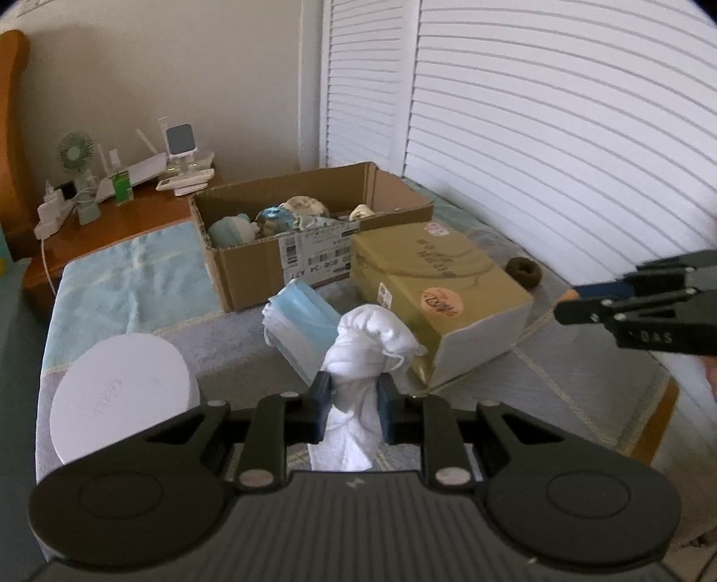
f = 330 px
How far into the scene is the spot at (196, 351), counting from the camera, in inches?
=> Approximately 9.9 in
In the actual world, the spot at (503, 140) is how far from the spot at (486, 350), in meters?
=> Approximately 0.310 m
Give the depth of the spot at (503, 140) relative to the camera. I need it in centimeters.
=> Approximately 38.2 cm
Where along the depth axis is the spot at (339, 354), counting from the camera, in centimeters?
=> Approximately 14.6 cm
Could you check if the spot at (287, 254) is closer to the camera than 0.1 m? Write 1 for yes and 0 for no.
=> 0
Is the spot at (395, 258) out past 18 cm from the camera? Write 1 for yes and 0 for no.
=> 1
